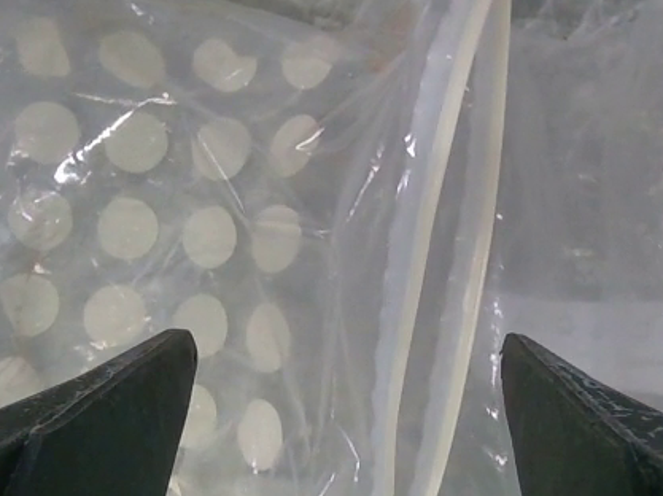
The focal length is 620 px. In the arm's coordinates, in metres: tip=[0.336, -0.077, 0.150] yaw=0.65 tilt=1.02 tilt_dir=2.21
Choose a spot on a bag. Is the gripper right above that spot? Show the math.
Bag: pixel (134, 207)
Going straight down, the gripper lands at: (374, 359)
Error right in the picture ≈ -0.114 m
Error up in the picture ≈ 0.072 m
Picture right, in the arm's axes = (cos(yaw), sin(yaw)) = (cos(0.65), sin(0.65)) = (0.796, 0.605)
Picture up, in the arm's axes = (-sin(yaw), cos(yaw)) = (-0.605, 0.796)
Move = error right · picture right + error up · picture up = -0.114 · (0.796, 0.605) + 0.072 · (-0.605, 0.796) = (-0.134, -0.012) m
New position = tip + move = (0.336, -0.077) + (-0.134, -0.012) = (0.202, -0.089) m
Length of the move = √((-0.134)² + (-0.012)²) = 0.135 m
Lined up (within 0.02 m)? 0.135 ≥ 0.02, so no
